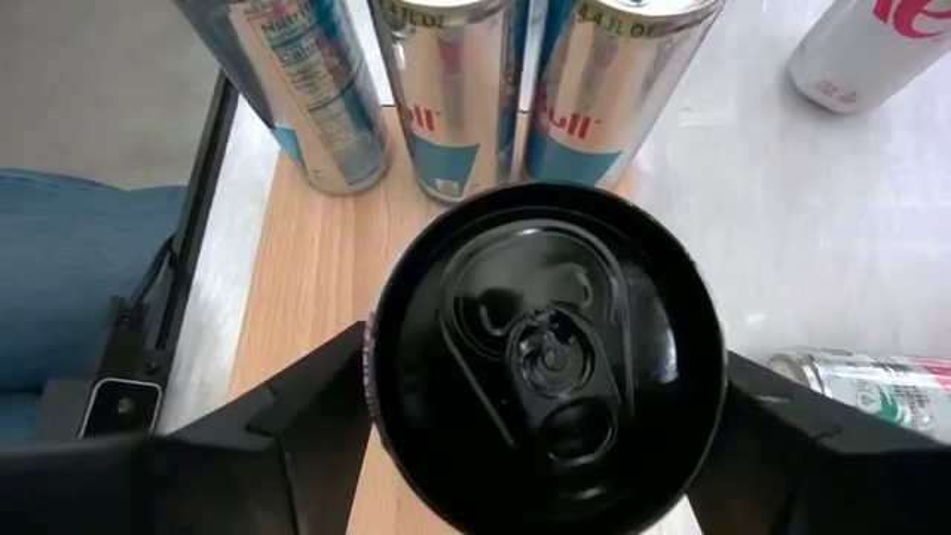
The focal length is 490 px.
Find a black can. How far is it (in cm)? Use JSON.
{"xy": [546, 355], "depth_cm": 8.2}
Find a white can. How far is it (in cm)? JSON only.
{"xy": [872, 43], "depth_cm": 27.1}
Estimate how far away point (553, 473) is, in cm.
8.4
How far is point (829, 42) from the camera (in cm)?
28.6
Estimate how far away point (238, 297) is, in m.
0.290
